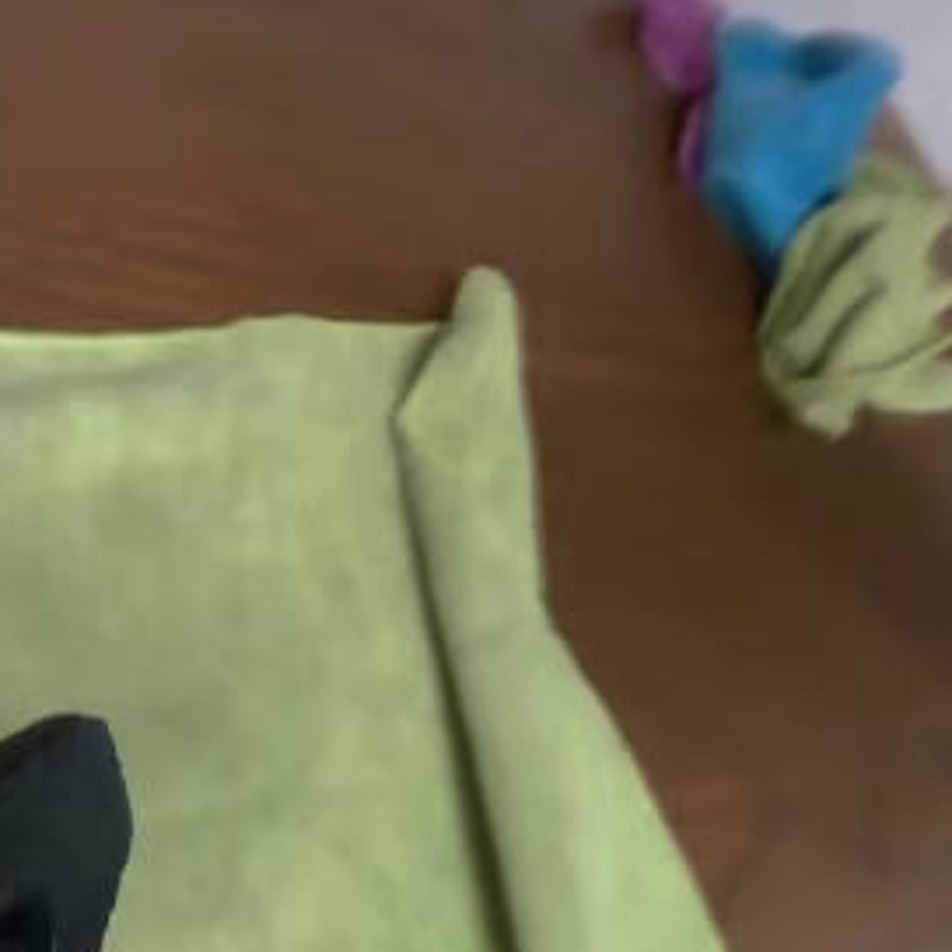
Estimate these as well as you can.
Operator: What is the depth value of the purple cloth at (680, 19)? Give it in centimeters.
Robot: 74.4 cm
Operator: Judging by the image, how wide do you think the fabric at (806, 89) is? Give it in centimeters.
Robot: 9.2 cm
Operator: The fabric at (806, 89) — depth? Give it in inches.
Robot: 26.7 in
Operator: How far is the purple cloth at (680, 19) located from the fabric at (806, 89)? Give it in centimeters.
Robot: 11.6 cm
